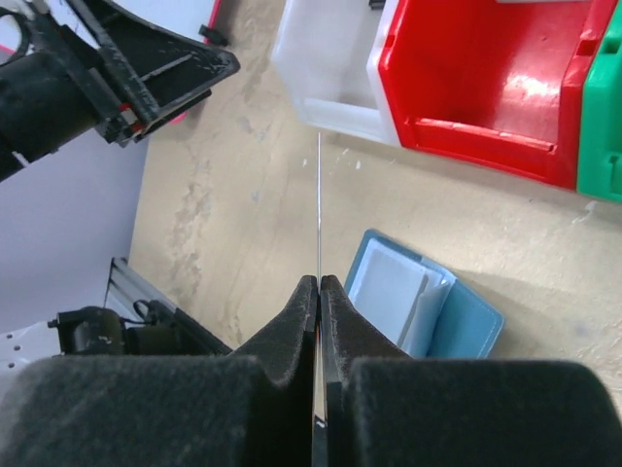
Does the camera see the spot at pixel [595, 46] from a shorter distance than the spot at pixel [501, 162]? Write 1 for yes and 0 for no.
1
hey which is further back, the spot at pixel [146, 250] or the spot at pixel [118, 20]
The spot at pixel [146, 250].
Report the depth value at the spot at pixel [431, 234].
Approximately 31.5cm.
what is distance of the spot at pixel [487, 262] to the camera
Approximately 28.1cm.
Does the spot at pixel [170, 442] sit beyond the 4.8cm mark from the camera? Write 1 for yes and 0 for no.
0
Could you work out the distance between the spot at pixel [146, 250] and the spot at pixel [595, 46]?
Approximately 65.5cm.
Checking: how far is the spot at pixel [118, 20] from the spot at pixel [431, 234]?
Approximately 25.5cm.
